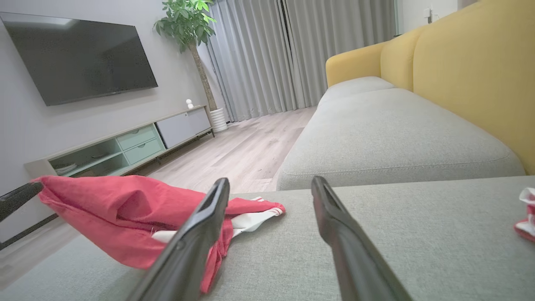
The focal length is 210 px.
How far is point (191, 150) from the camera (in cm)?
268.8
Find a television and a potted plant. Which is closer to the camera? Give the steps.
Television: pixel (79, 54), depth ≈ 182.0 cm
Potted plant: pixel (188, 21), depth ≈ 279.2 cm
Compare the depths: 182.0 < 279.2
Closer: television
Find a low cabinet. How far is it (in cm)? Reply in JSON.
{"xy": [125, 146], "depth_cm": 191.6}
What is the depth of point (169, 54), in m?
2.869
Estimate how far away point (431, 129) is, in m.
0.542
